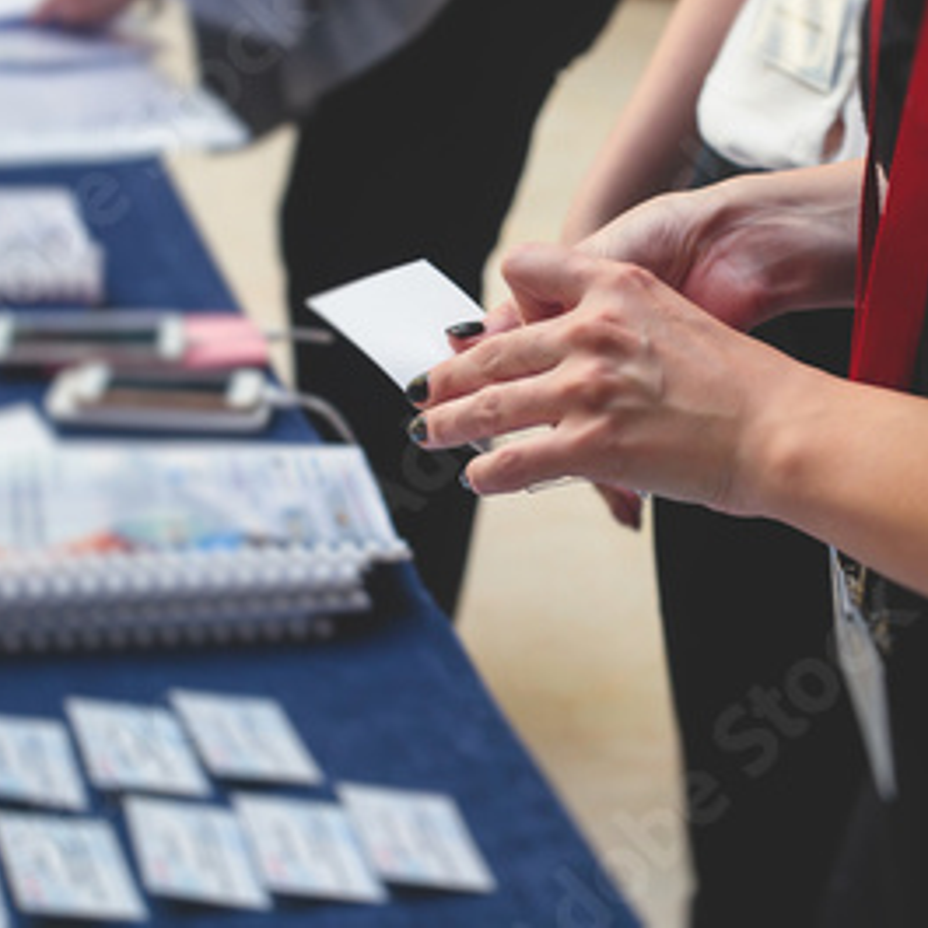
Give the depth of the spiral notebook near (103, 544) relative to the camera. Round it.
=> Its depth is about 1.6 metres.
Do you think the document on table near (61, 117) or the smartphone near (159, 400) is closer to the camera?
=> Looks like the smartphone.
How far off is the white card near (400, 316) from whoever took this picture? Round it.
=> Somewhere near 1.2 metres.
How far is the spiral notebook near (103, 544) away from the white card near (400, 316)? Round it.
=> Around 0.5 metres, point to point.
